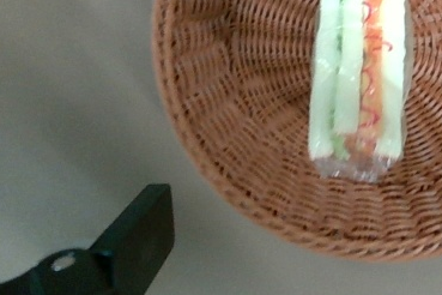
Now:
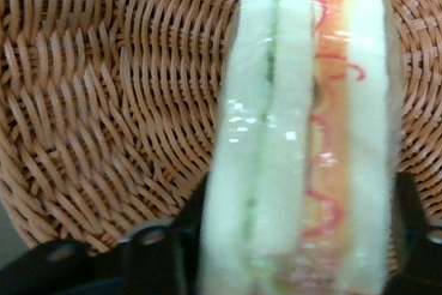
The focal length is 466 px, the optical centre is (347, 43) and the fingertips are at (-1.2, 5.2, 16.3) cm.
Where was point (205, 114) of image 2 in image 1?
[287, 76]
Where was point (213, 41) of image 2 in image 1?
[294, 28]
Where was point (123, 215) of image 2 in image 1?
[237, 138]
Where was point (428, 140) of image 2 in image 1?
[434, 95]
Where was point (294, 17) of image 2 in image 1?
[352, 14]
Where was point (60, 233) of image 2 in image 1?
[203, 145]
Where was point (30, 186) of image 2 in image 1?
[187, 115]
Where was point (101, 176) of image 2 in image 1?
[222, 114]
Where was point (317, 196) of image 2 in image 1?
[365, 109]
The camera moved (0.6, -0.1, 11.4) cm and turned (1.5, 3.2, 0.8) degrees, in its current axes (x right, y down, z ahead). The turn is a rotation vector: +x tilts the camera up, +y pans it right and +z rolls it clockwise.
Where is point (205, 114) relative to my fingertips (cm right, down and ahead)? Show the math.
In image 1: (287, 76)
Lens distortion: small
Corrected for the turn = (287, 76) rotated by (-1.5, -3.2, -0.8) degrees = (261, 90)
Parallax in x = 261 - 205 = 56 px
Pixels from centre = 261 - 347 = -86 px
Depth = (focal length * move right - pixels from centre * move ahead) / parallax = (466 * 0.6 - (-86) * 11.4) / 56 = (279.6 - (-980.4)) / 56 = 1260 / 56 = 22.5 cm
Right of the camera = (x - centre x) * depth / focal length = (205 - 347) * 22.5 / 466 = -6.9 cm
Down from the camera = (y - centre y) * depth / focal length = (114 - 43) * 22.5 / 466 = 3.4 cm
From the fingertips = (right, down, depth) - fingertips = (-6.9, 3.4, 22.5) - (-1.2, 5.2, 16.3) = (-5.7, -1.8, 6.2) cm
Is that point where the fingertips would close? no
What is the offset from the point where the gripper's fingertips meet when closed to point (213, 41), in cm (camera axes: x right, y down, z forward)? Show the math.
In image 1: (294, 28)
Lens distortion: small
Corrected for the turn = (294, 28) rotated by (-1.5, -3.2, -0.8) degrees = (267, 41)
Parallax in x = 267 - 213 = 54 px
Pixels from centre = 267 - 347 = -80 px
Depth = (focal length * move right - pixels from centre * move ahead) / parallax = (466 * 0.6 - (-80) * 11.4) / 54 = (279.6 - (-912)) / 54 = 1191.6 / 54 = 22.1 cm
Right of the camera = (x - centre x) * depth / focal length = (213 - 347) * 22.1 / 466 = -6.4 cm
Down from the camera = (y - centre y) * depth / focal length = (41 - 43) * 22.1 / 466 = -0.1 cm
From the fingertips = (right, down, depth) - fingertips = (-6.4, -0.1, 22.1) - (-1.2, 5.2, 16.3) = (-5.2, -5.3, 5.8) cm
Is that point where the fingertips would close? no
